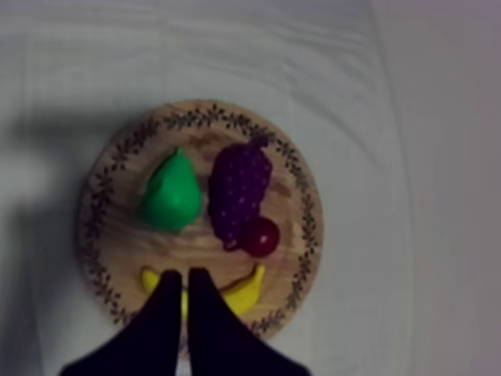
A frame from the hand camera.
Give me the depth of the round wooden board at (201, 125). Use cm.
Roughly 45.4cm
Planning a pinch grasp on the pear at (171, 197): how wide is it in cm?
Roughly 7.1cm
I want to know how far the pear at (171, 197) is from the round wooden board at (201, 125). Use cm.
Roughly 11.1cm
